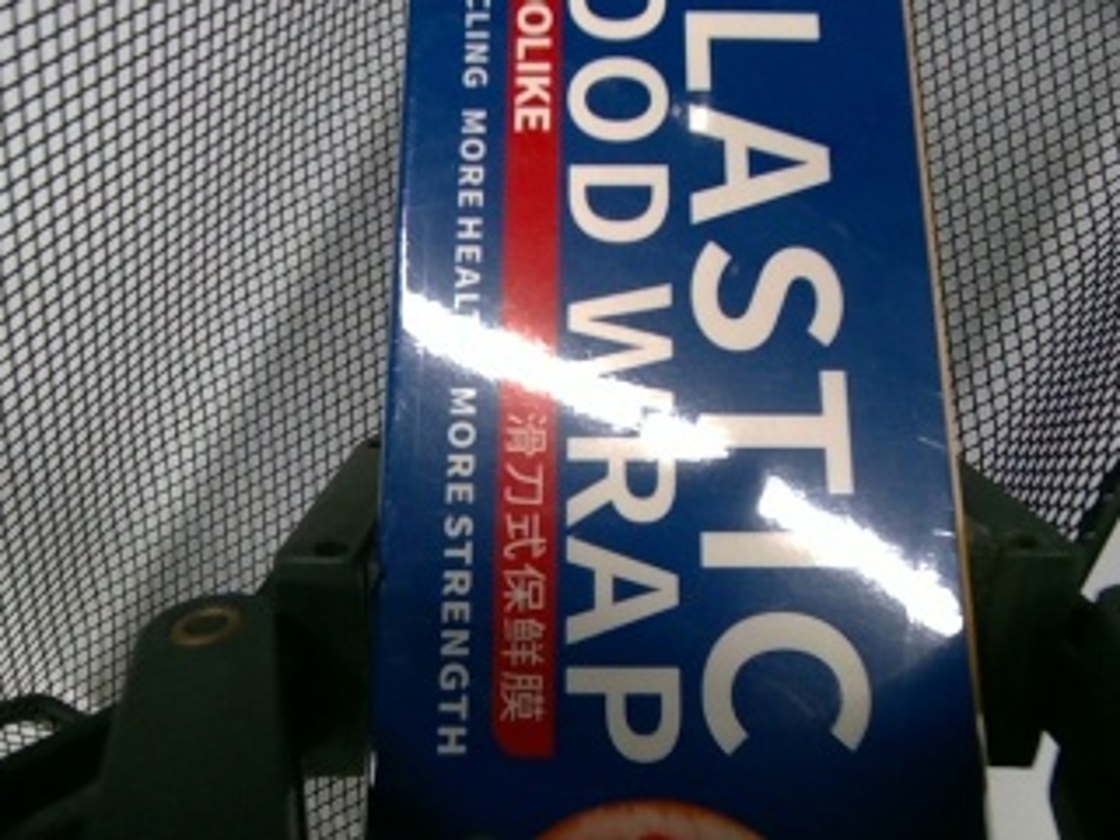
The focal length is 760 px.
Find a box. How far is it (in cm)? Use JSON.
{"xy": [673, 617], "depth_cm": 6.7}
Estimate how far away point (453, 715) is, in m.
0.07
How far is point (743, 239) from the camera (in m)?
0.07
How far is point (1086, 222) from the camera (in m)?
0.17
